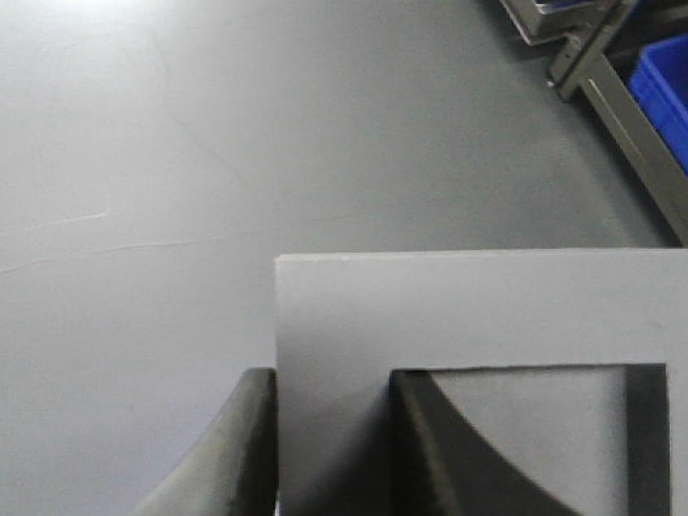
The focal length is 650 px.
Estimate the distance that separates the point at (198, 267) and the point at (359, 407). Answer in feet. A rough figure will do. My estimate is 4 feet.
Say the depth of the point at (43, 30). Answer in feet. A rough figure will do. Approximately 5 feet.
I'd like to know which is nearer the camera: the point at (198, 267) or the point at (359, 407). The point at (359, 407) is closer to the camera.
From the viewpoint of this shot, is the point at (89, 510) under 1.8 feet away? no
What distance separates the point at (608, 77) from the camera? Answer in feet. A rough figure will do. Close to 5 feet.
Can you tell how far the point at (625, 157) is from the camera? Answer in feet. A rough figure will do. Its depth is about 5 feet.
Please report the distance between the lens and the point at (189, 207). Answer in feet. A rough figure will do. The point at (189, 207) sits about 4 feet away.
